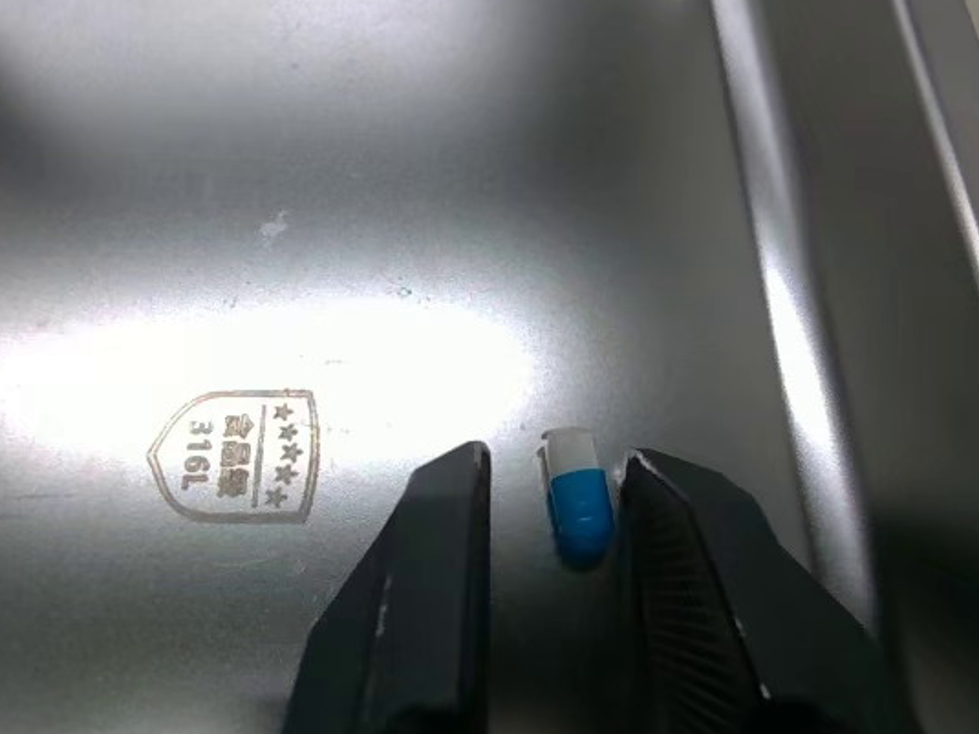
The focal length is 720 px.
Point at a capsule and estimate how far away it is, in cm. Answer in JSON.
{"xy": [579, 487], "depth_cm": 9.9}
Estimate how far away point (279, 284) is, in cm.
11.2
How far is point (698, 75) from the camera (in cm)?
13.2
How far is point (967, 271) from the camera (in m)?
0.091
